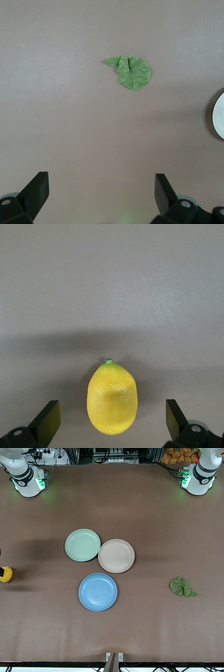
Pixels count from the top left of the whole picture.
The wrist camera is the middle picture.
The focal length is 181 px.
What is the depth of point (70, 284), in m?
0.234
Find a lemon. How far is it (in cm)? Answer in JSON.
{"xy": [112, 398], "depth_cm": 19.7}
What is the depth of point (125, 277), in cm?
23.5
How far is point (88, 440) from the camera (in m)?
0.258
